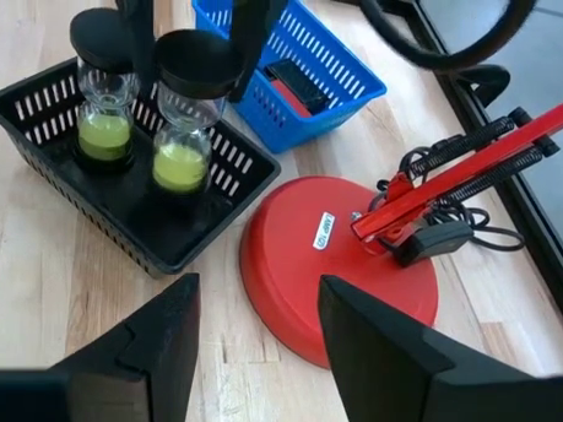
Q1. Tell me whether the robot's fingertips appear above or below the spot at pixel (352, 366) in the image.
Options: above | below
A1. above

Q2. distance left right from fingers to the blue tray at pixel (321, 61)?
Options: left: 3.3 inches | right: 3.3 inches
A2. right: 3.3 inches

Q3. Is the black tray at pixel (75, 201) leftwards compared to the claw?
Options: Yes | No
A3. Yes

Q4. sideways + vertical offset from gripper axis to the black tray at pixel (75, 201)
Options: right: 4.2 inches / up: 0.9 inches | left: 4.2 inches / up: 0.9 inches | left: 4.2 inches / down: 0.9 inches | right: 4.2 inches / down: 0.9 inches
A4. left: 4.2 inches / down: 0.9 inches

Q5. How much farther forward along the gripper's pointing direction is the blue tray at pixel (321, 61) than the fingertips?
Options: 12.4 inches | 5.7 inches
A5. 12.4 inches

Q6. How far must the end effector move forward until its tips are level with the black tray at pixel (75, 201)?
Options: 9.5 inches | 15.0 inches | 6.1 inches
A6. 6.1 inches

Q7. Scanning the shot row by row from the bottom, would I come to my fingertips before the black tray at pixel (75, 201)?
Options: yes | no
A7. yes

